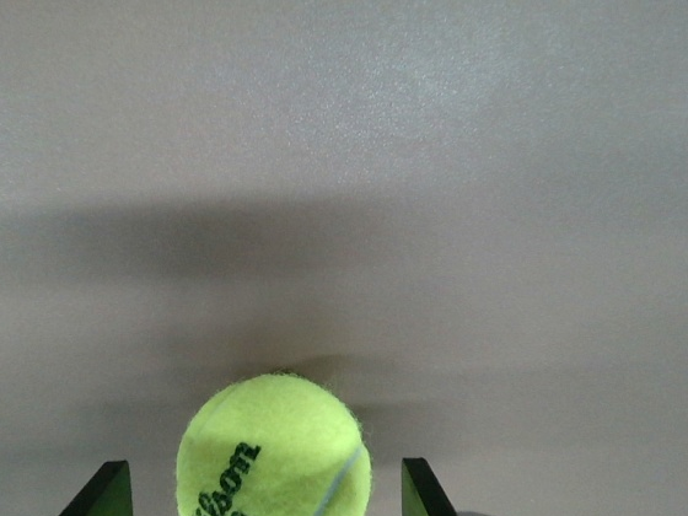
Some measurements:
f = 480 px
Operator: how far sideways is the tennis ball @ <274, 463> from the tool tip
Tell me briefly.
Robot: Around 4 mm to the right.
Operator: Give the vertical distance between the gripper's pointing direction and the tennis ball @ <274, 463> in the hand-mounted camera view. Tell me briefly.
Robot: 14 mm up in the wrist view.
